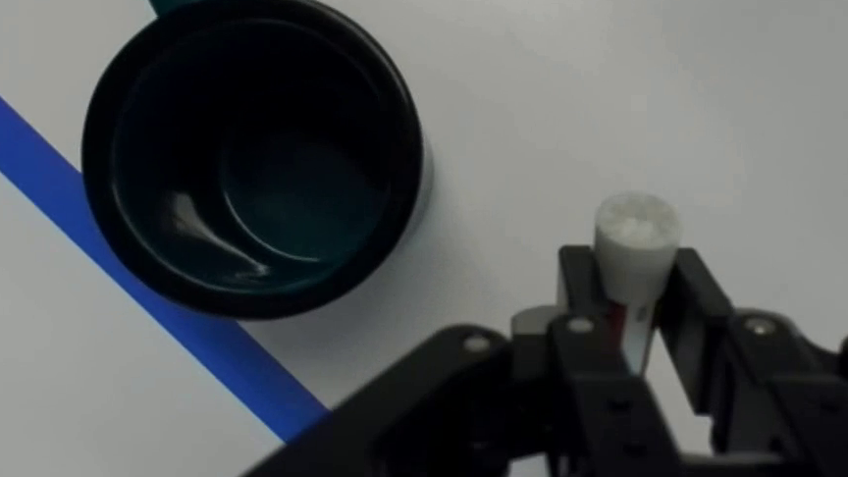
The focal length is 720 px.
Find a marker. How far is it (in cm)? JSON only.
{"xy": [637, 257], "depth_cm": 15.8}
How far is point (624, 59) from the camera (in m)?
0.312
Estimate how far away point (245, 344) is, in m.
0.317
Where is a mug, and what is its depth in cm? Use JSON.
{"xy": [254, 155], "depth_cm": 30.3}
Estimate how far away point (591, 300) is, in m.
0.141
